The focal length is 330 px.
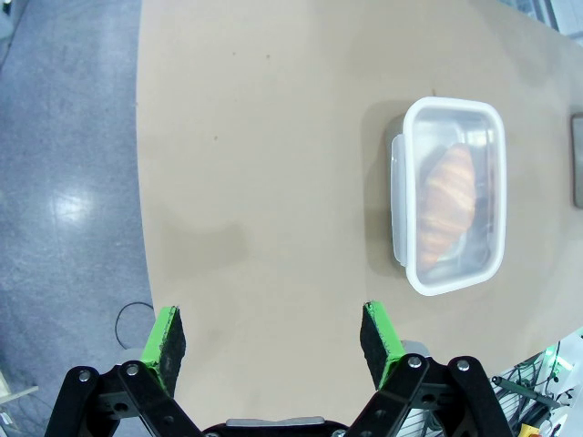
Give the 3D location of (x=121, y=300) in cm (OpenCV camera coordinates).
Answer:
(-64.4, 29.8, 117.9)

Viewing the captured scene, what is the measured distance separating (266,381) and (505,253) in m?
0.363

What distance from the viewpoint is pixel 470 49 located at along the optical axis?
33.3 cm

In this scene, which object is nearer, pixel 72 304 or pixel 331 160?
pixel 331 160

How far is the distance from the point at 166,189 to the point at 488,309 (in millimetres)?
450

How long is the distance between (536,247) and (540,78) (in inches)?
10.35

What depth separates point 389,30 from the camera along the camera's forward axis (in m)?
0.312

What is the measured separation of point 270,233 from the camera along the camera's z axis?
0.328 m

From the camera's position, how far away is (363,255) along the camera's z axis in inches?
13.83

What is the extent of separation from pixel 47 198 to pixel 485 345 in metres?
1.426

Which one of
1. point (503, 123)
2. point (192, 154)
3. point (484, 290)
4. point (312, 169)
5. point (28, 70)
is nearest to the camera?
point (192, 154)

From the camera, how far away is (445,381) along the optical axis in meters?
0.087

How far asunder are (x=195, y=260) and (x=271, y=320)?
10.4 centimetres

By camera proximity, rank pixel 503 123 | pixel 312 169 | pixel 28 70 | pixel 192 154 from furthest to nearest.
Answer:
pixel 28 70
pixel 503 123
pixel 312 169
pixel 192 154

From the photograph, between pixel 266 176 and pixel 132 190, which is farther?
pixel 132 190

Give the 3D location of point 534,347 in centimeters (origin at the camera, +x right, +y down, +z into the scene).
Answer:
(46.0, 22.4, 45.5)

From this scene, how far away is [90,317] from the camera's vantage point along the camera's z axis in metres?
1.166

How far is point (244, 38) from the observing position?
28.9 centimetres

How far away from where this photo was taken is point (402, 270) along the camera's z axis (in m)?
0.364

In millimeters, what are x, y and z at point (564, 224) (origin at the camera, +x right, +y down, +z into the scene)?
(473, -2, 416)

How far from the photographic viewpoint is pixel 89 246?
112.5 centimetres

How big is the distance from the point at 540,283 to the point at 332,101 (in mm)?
449

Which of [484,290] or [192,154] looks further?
[484,290]
